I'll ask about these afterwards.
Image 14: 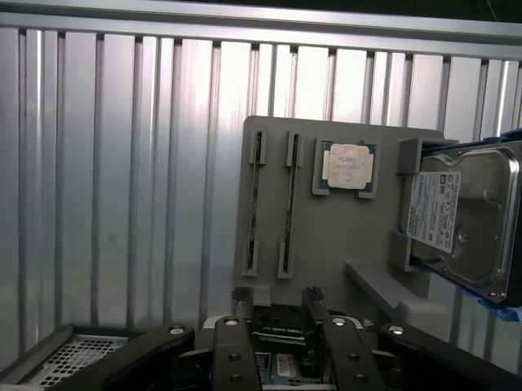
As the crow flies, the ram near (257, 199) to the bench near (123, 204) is 14.2 cm.
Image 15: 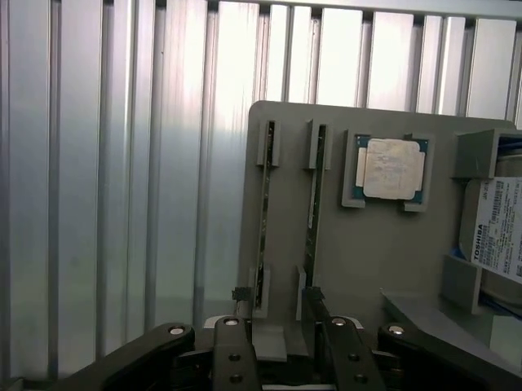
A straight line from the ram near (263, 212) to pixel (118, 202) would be 11.7 cm long.
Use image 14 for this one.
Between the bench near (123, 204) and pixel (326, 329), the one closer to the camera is pixel (326, 329).
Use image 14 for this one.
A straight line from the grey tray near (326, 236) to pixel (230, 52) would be 21.5 cm long.
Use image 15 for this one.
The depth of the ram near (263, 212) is 24.2 cm.
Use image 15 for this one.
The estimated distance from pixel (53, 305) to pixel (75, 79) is 18.3 cm.
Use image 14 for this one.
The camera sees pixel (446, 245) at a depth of 24.5 cm.
